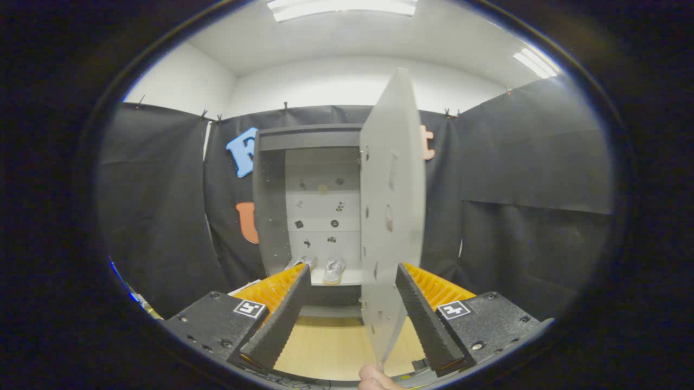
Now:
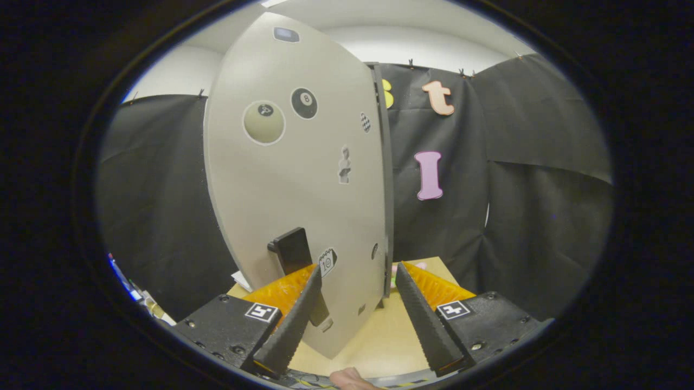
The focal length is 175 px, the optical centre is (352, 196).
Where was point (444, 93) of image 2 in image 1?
[427, 138]
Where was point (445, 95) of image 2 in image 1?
[428, 139]
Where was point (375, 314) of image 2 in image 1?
[358, 332]
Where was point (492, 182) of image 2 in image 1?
[465, 218]
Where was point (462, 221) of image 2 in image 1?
[437, 253]
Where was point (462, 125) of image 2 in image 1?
[441, 168]
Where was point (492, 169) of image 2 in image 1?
[466, 207]
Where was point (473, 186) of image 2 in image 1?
[448, 222]
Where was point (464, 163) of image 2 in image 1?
[440, 203]
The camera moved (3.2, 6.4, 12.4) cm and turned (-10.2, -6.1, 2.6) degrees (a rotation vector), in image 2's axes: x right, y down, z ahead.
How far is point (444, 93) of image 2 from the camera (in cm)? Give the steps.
In image 1: (427, 138)
Lens distortion: too large to triangulate
Depth ≈ 76.7 cm
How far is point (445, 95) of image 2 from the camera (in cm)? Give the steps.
In image 1: (428, 139)
Lens distortion: too large to triangulate
Depth ≈ 76.8 cm
